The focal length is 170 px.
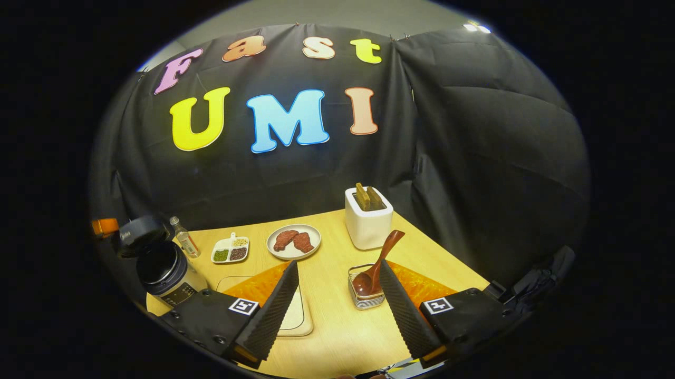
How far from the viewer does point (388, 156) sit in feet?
2.954

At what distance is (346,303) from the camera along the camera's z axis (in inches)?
12.88

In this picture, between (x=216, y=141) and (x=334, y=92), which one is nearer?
(x=216, y=141)

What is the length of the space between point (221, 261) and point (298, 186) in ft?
1.620

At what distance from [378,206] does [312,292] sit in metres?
0.333

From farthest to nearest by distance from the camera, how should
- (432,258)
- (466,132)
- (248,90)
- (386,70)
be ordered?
1. (386,70)
2. (466,132)
3. (248,90)
4. (432,258)

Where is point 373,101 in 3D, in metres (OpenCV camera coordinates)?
(0.183, -0.556, 0.755)

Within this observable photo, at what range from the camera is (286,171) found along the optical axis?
2.324 feet

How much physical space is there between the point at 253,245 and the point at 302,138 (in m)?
0.537

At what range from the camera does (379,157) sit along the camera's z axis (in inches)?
35.12

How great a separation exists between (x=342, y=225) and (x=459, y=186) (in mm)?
637

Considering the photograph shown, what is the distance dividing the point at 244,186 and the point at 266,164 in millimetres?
149

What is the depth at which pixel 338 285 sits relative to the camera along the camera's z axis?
0.390m

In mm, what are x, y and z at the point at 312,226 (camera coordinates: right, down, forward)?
(-107, 151, 671)

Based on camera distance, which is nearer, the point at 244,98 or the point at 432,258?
the point at 432,258

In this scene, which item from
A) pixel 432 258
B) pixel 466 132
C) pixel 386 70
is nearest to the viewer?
pixel 432 258

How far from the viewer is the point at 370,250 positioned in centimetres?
52.0

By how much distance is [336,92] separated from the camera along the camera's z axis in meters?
0.666

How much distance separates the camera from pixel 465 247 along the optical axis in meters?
0.700

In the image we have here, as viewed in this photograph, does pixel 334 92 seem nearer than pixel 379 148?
Yes

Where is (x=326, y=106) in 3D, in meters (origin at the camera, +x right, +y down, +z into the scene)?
(-0.057, -0.457, 0.675)

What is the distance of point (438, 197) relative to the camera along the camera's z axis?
2.759ft

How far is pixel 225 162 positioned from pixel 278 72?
0.519 m
